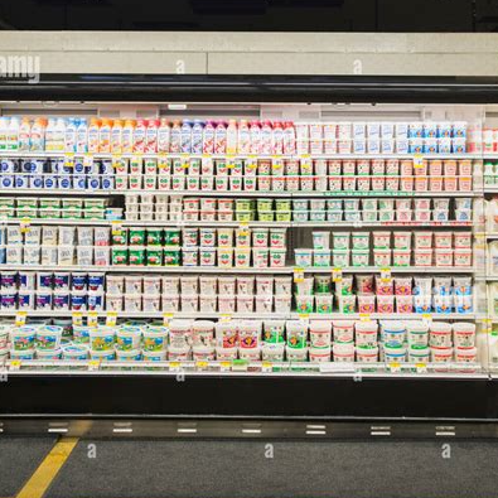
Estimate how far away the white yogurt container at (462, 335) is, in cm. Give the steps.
Opposite edges: (464, 322), (464, 348)
True size: about 19.2 cm
Apparent size = 348 - 322 = 26 px
Focal length: about 540 px
Depth = focal length * true size / apparent size = 540 * 19.2 / 26 = 398.8 cm
